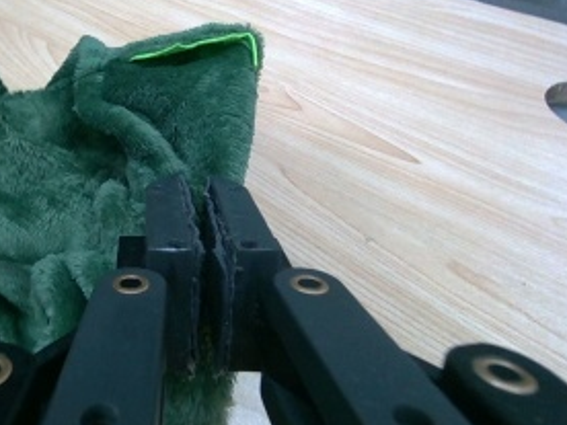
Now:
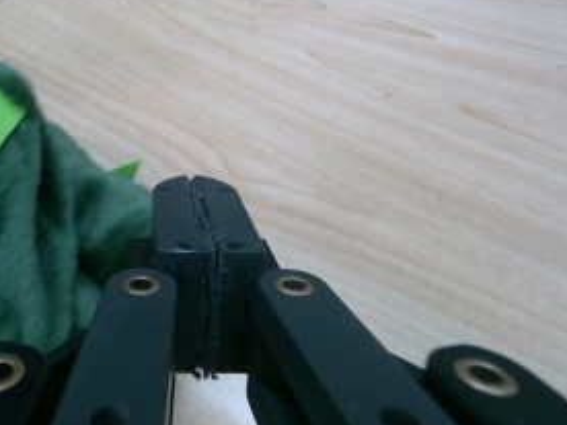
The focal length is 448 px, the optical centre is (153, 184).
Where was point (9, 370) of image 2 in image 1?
on the gripper
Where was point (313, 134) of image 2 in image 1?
hidden
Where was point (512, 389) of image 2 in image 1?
on the gripper
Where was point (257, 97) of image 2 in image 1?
hidden
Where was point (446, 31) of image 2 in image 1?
[432, 156]
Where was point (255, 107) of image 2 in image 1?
hidden
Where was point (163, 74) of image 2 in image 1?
hidden
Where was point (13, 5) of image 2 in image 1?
out of view
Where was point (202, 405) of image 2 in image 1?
out of view
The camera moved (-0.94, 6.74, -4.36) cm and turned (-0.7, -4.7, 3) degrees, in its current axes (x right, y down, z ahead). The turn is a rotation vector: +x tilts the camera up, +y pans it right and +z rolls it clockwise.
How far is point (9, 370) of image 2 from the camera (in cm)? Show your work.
Same point in image 1: it moves with the camera, so can't triangulate
Estimated depth ~ 5.2 cm
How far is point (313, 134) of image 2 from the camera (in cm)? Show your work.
Same point in image 1: hidden, so can't triangulate
Estimated depth ~ 23.9 cm
